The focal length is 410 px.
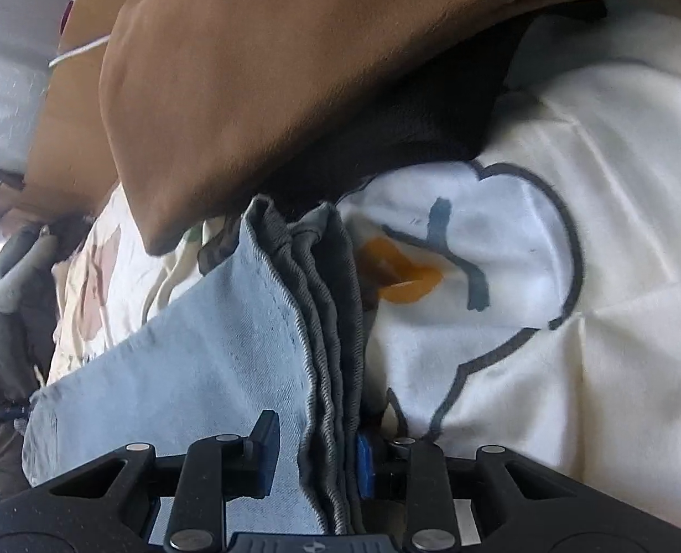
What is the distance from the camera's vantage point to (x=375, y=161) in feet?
0.571

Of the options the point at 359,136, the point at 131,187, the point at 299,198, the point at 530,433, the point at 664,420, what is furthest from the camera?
the point at 131,187

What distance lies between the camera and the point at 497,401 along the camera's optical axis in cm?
11.4

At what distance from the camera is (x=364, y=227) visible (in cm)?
18.0

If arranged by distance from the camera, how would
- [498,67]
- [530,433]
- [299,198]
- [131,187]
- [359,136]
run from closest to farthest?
[530,433], [498,67], [359,136], [299,198], [131,187]

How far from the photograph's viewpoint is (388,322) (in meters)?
0.151

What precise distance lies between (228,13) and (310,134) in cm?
8.4

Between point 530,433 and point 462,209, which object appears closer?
point 530,433

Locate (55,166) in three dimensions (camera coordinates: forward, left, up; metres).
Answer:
(0.768, 0.643, 0.276)

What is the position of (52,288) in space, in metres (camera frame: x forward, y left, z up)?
(0.786, 0.655, -0.008)

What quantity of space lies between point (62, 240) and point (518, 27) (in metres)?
1.082

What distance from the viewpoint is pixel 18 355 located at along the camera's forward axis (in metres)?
0.854

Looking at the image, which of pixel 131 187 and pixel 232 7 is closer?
pixel 232 7

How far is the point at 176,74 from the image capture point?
197mm

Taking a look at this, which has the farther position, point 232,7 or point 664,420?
point 232,7

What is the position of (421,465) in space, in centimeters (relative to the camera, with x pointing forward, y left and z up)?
(8.3, -1.8, -4.1)

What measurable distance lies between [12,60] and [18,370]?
792 millimetres

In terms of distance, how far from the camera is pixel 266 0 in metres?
0.156

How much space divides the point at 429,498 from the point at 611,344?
7.1 centimetres

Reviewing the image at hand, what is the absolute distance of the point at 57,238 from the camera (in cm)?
90.1

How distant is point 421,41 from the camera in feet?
0.407

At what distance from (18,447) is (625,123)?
1.276 m

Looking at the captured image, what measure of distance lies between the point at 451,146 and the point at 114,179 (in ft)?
2.925
